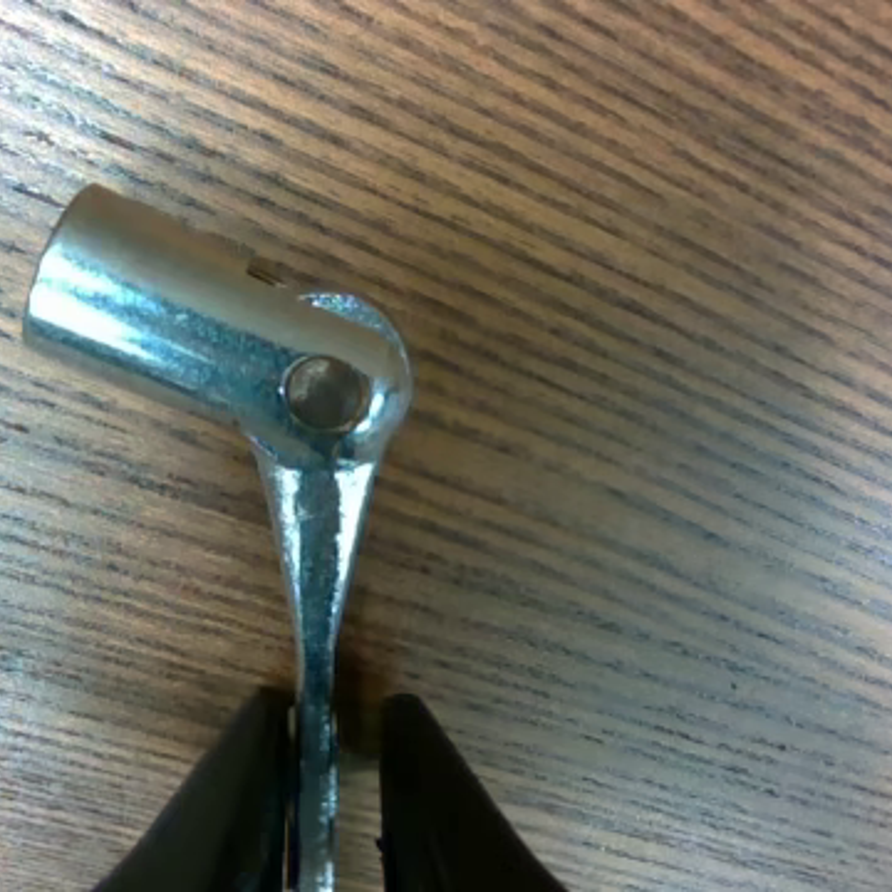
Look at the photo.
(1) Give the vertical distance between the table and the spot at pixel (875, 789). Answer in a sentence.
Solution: Its height is 0.0 cm.
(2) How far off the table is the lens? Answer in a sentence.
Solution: It's 8.6 cm up.
